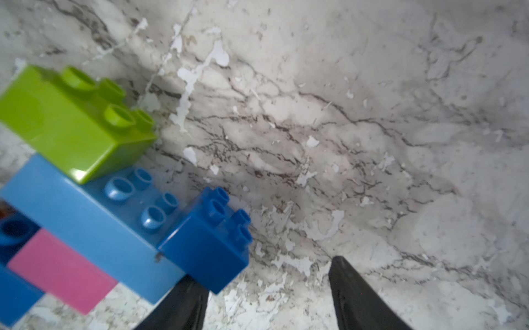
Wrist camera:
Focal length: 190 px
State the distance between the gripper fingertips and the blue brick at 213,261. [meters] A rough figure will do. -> About 0.04 meters
